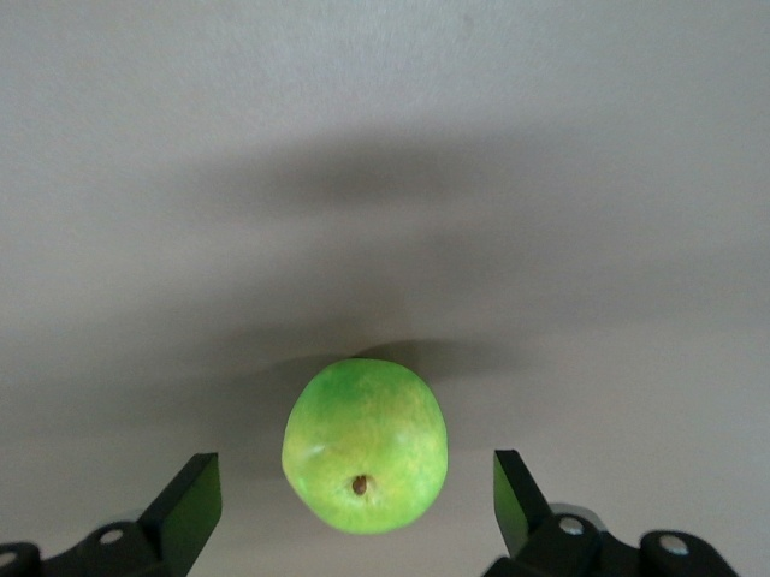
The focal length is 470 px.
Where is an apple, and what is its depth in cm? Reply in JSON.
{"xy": [365, 444], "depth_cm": 20.8}
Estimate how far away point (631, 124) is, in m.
0.211
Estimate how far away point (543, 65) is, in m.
0.201
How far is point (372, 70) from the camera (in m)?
0.202
